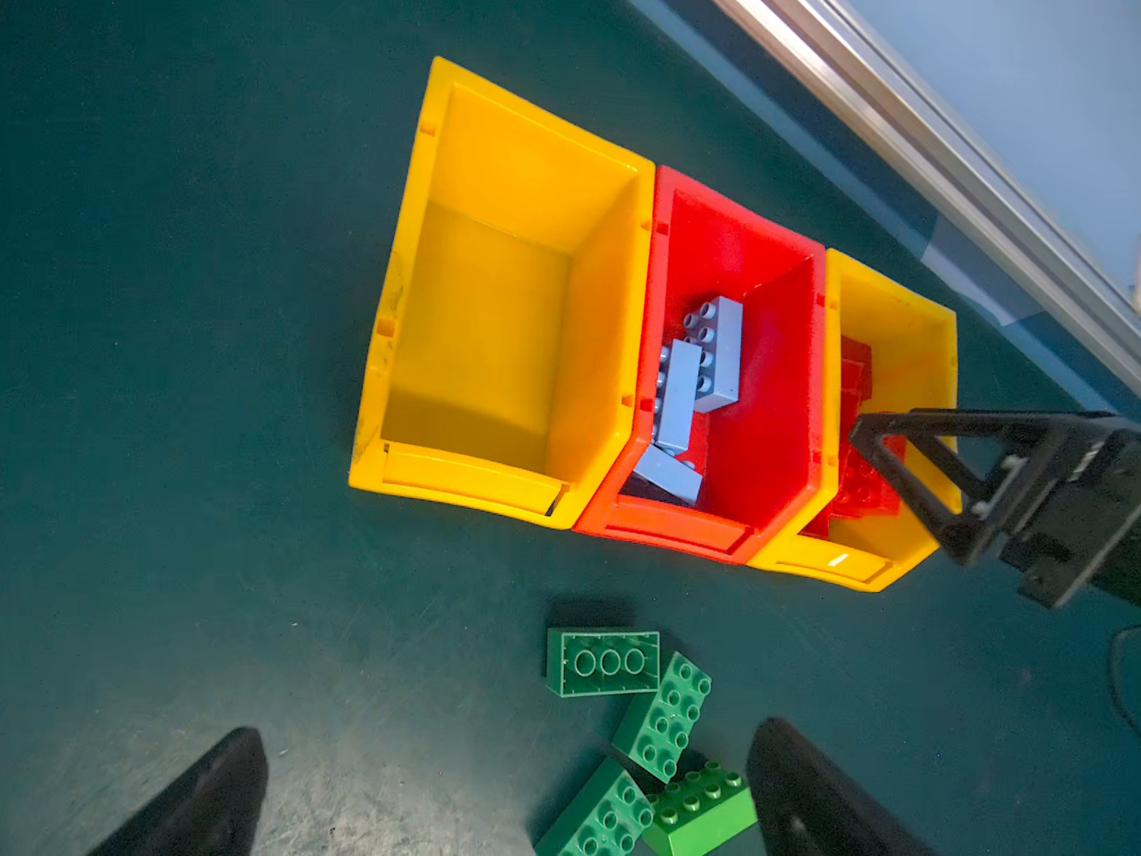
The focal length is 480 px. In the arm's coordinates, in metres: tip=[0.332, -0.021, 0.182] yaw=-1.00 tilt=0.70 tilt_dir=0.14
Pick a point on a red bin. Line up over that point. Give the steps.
Red bin: pixel (769, 414)
Spot straight below the gripper: (392, 606)
Error right in the image ≈ 0.220 m
Error up in the image ≈ 0.102 m
Image right, in the arm's axes = (cos(yaw), sin(yaw)) = (cos(-1.00), sin(-1.00)) = (0.540, -0.841)
Image up, in the arm's axes = (-sin(yaw), cos(yaw)) = (0.841, 0.540)
Move = error right × image right + error up × image up = 0.220 × (0.540, -0.841) + 0.102 × (0.841, 0.540) = (0.205, -0.130) m
New position = tip + move = (0.332, -0.021) + (0.205, -0.130) = (0.537, -0.151) m
Length of the move = √(0.205² + (-0.130)²) = 0.243 m
Lined up already (within 0.02 m)? 0.243 ≥ 0.02, so no
